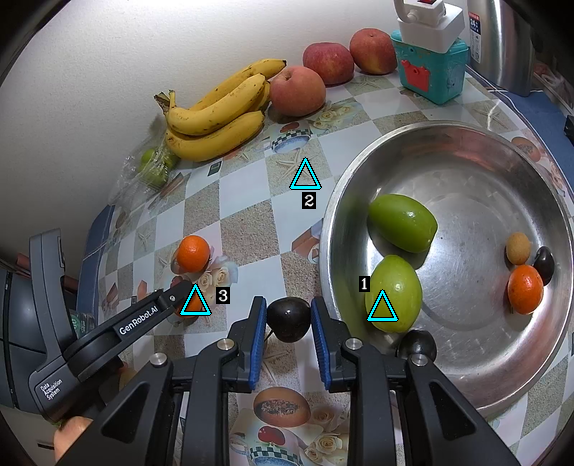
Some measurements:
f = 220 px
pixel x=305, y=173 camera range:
0.218 meters.
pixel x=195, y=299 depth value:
0.203 meters.
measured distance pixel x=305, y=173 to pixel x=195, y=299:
0.172 meters.
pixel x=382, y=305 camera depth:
0.122 meters.
